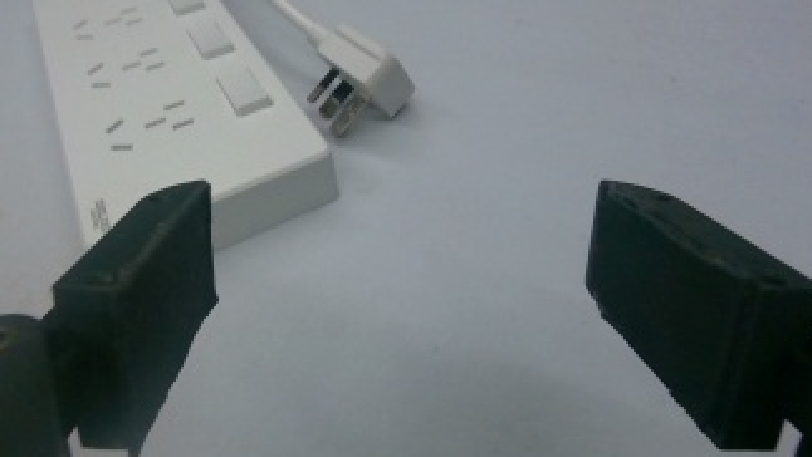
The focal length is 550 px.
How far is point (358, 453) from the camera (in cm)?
14.4
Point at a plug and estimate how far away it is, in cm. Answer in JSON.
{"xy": [375, 86], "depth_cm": 21.4}
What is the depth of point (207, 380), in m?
0.160
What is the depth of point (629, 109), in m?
0.233
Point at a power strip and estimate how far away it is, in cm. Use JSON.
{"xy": [179, 111], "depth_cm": 20.9}
